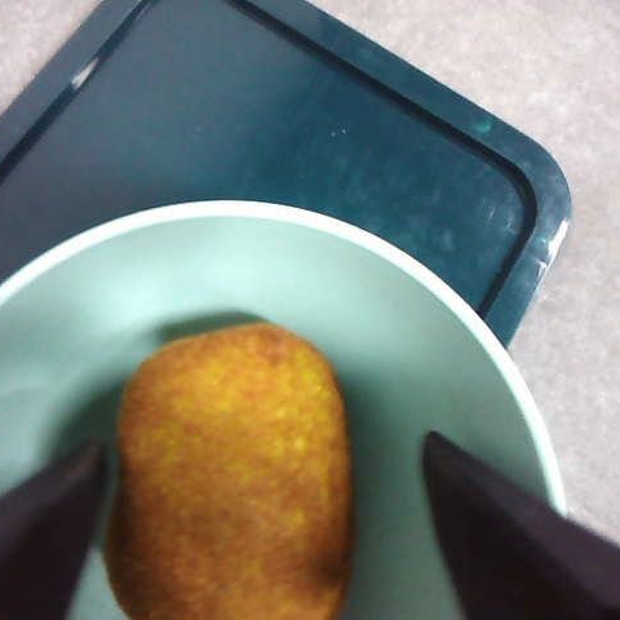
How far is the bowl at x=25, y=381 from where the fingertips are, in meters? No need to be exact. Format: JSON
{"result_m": 0.06}
